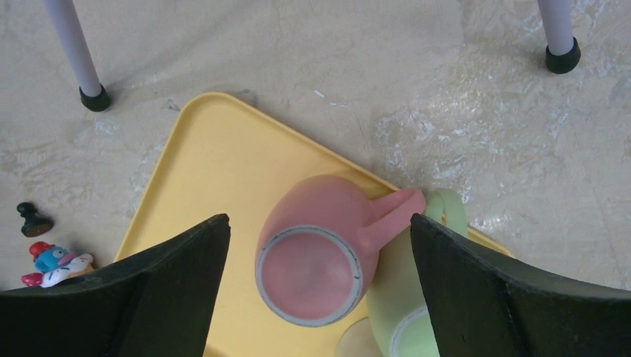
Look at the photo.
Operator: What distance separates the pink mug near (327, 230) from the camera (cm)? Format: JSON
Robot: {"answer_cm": 16.4}
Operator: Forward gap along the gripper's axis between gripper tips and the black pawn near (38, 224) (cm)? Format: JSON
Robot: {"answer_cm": 8.8}
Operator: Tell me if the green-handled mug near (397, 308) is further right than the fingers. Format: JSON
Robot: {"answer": true}
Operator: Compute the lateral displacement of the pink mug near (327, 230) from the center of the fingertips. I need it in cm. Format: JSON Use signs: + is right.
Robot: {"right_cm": 0.5}
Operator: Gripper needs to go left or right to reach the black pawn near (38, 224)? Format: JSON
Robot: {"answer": "left"}
